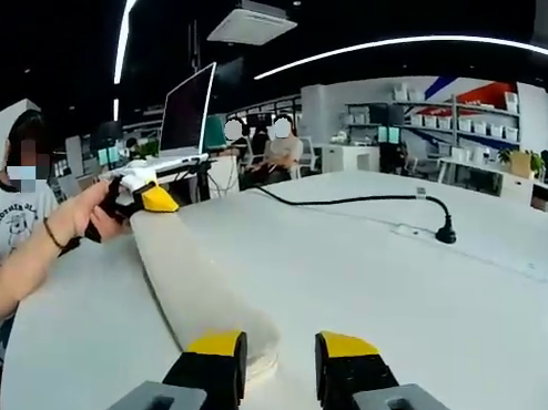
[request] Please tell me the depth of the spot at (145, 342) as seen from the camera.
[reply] 155 mm
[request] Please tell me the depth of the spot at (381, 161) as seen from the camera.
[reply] 3789 mm
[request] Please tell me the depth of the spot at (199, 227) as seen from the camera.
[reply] 420 mm
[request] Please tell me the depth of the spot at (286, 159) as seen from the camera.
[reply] 2529 mm
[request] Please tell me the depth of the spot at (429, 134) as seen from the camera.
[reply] 3887 mm
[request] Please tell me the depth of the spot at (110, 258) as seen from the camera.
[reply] 309 mm
